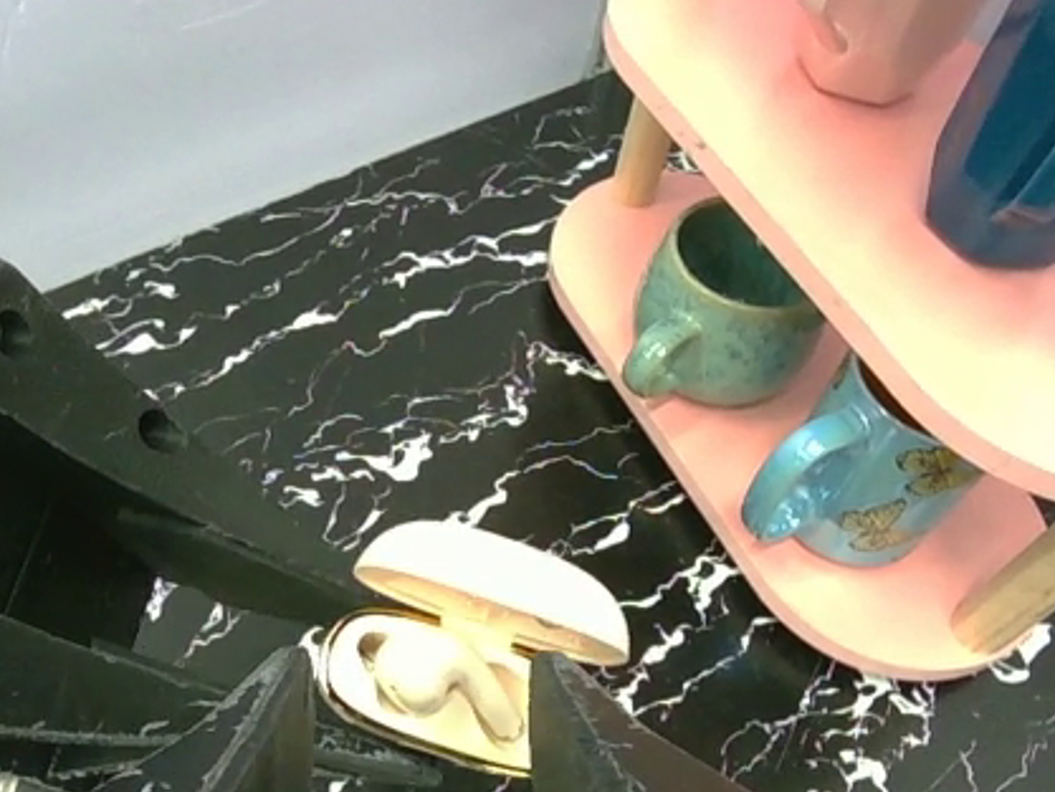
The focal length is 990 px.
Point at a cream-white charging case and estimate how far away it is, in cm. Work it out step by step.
Position in the image: (502, 595)
Endpoints: (434, 752), (518, 543)
Span in the image = √((518 - 434)² + (752 - 543)²) = 225 px
Actual span ≈ 4.1 cm
Depth = focal length · actual span / span in the image = 990 · 4.1 / 225 = 18.0 cm
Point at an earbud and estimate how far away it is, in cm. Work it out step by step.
Position in the image: (418, 664)
Endpoints: (360, 652), (508, 697)
Span in the image = √((508 - 360)² + (697 - 652)²) = 155 px
Actual span ≈ 2.9 cm
Depth = focal length · actual span / span in the image = 990 · 2.9 / 155 = 18.5 cm
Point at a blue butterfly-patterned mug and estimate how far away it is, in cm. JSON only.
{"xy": [856, 482], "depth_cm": 47.5}
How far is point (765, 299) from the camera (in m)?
0.582
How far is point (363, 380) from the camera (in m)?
0.621
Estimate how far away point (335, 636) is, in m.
0.188
